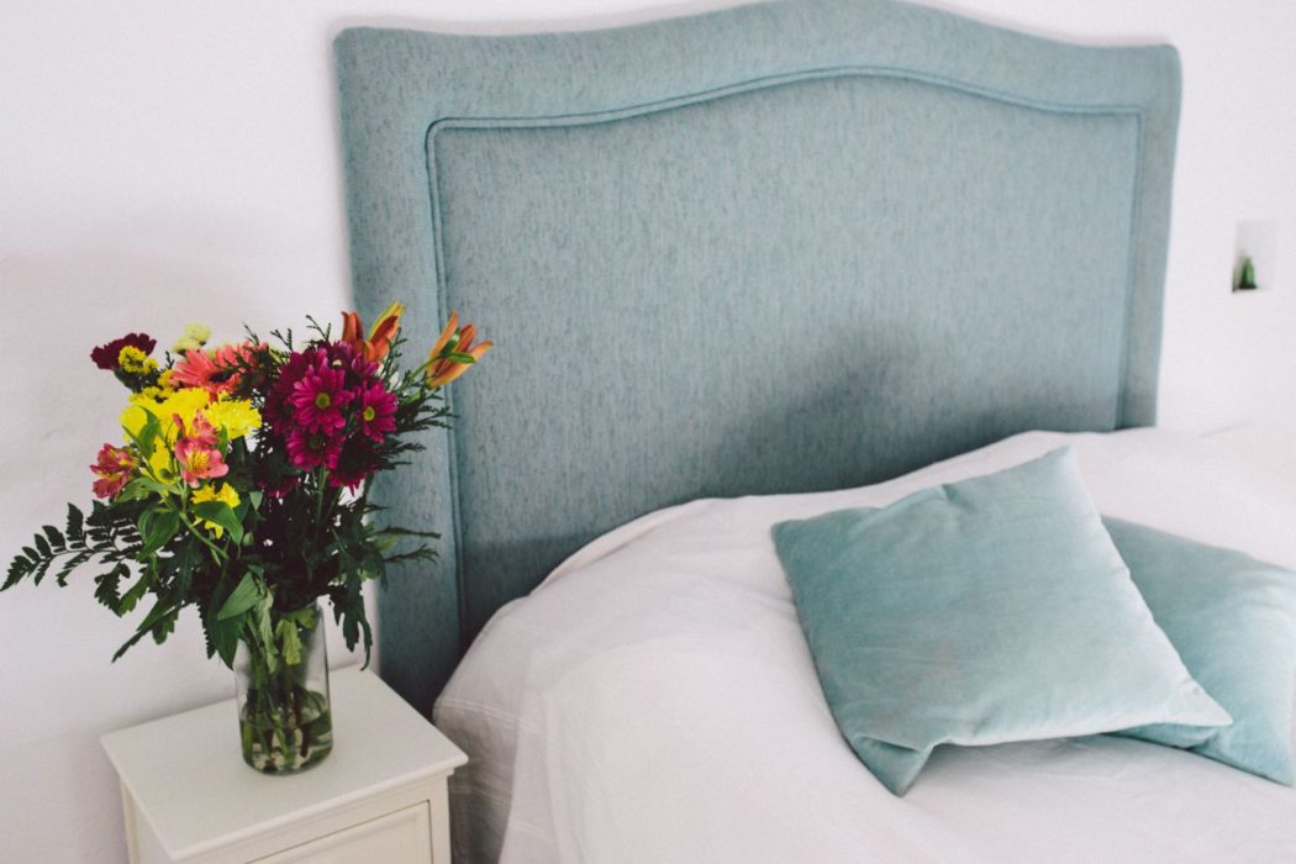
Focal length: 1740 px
Guess how far the teal velvet pillow at (979, 621) is from the lens. Roughly is fine.
1.9 metres
To grasp the glass vase at (284, 693), what opening width is needed? Roughly is fine.
0.1 metres
Planning a pinch grasp: is the teal velvet pillow at (979, 621) narrower than the 0.3 metres finger gap?
no
i need the depth for the glass vase at (284, 693)
Roughly is fine.
1.9 metres
